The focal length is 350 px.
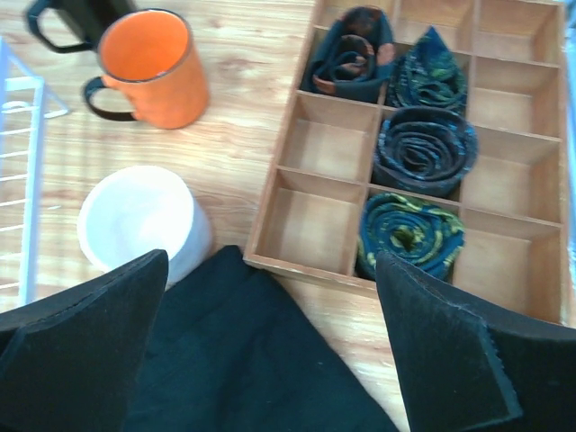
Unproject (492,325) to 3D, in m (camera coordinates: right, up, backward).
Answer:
(0.043, -0.023, -0.072)

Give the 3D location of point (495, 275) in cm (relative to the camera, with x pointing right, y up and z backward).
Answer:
(19.4, -5.7, -32.1)

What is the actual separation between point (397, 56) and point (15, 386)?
15.04 inches

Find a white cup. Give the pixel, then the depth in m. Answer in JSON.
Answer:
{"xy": [139, 220], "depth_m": 0.329}

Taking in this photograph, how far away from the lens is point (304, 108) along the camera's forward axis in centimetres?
36.3

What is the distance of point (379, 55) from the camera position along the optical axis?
13.07 inches

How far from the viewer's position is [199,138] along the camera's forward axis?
388 mm

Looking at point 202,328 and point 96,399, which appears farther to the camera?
point 202,328

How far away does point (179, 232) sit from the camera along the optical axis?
0.266m

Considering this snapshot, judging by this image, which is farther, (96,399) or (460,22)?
(460,22)

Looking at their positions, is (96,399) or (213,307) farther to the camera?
(213,307)

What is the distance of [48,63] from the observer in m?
0.431

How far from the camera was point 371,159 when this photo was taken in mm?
314

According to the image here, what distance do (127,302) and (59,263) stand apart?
0.293m

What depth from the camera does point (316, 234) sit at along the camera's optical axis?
343mm

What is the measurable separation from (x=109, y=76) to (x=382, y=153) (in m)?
0.254

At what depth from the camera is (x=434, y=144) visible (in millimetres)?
317

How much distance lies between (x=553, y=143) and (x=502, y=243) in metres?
0.103
